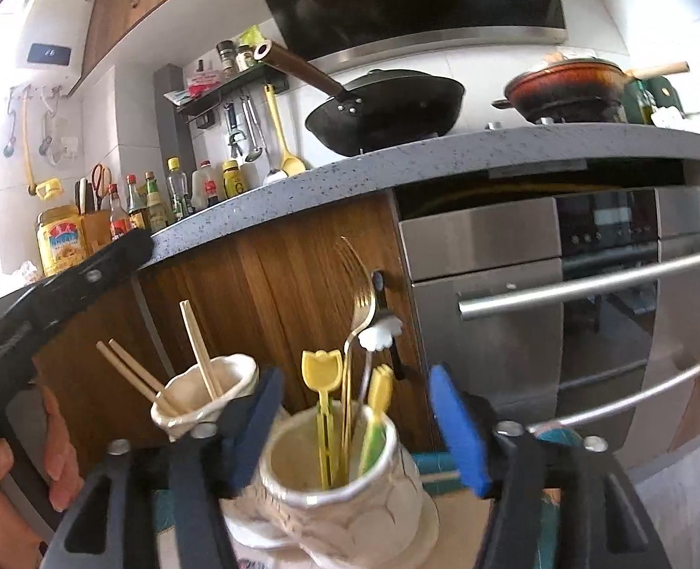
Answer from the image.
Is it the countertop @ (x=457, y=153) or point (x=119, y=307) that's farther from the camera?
Point (x=119, y=307)
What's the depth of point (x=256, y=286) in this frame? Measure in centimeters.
About 42.2 cm
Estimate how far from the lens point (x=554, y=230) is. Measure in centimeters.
About 31.3 cm
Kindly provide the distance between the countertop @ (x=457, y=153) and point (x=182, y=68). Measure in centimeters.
About 125.1 cm
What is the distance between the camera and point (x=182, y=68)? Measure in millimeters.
About 884 mm
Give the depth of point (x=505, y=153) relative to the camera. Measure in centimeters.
About 27.9 cm
